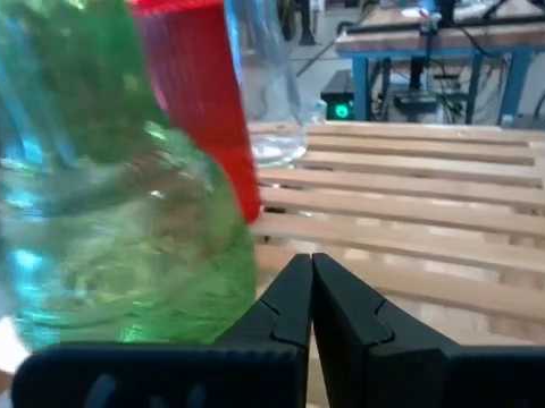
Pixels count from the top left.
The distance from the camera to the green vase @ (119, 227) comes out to one hundred fourteen millimetres.
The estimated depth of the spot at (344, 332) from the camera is sixty-nine millimetres.
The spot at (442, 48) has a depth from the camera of one thousand three hundred thirty millimetres.
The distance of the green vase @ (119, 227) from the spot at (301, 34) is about five thousand four hundred thirty millimetres.
